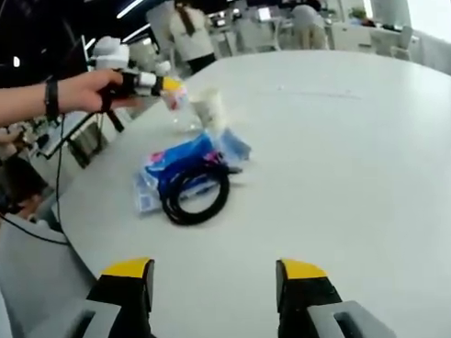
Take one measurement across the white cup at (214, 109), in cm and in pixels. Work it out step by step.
Physical span: about 5.8 cm
Edges: (198, 116), (224, 106)
Apparent span = sqrt((224 - 198)^2 + (116 - 106)^2) = 28 px
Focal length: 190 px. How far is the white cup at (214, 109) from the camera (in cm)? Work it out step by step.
Depth = focal length * physical span / apparent span = 190 * 5.8 / 28 = 39.4 cm
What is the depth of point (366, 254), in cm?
14.5
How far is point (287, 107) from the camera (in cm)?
40.5
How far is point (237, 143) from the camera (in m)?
0.318
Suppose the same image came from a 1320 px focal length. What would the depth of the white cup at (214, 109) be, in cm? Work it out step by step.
Depth = focal length * physical span / apparent span = 1320 * 5.8 / 28 = 273.4 cm
